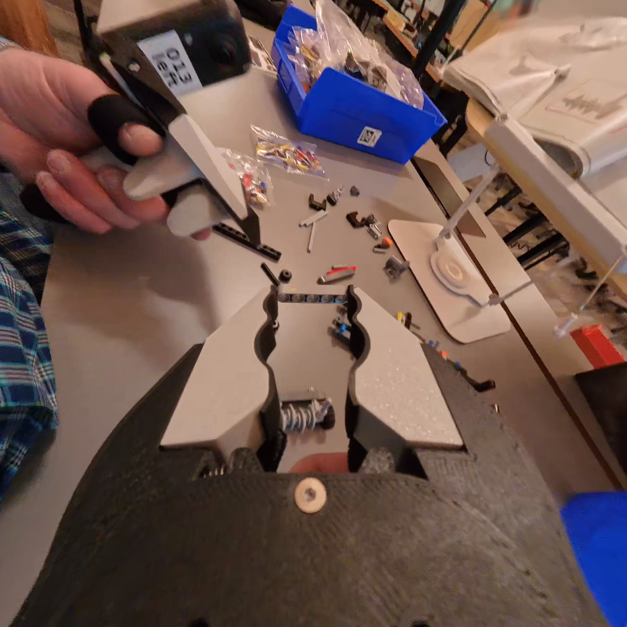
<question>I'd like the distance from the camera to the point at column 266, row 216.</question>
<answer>About 32.4 centimeters</answer>
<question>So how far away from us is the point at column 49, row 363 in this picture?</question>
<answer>About 16.1 centimeters</answer>
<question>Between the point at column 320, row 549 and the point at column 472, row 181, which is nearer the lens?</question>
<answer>The point at column 320, row 549</answer>
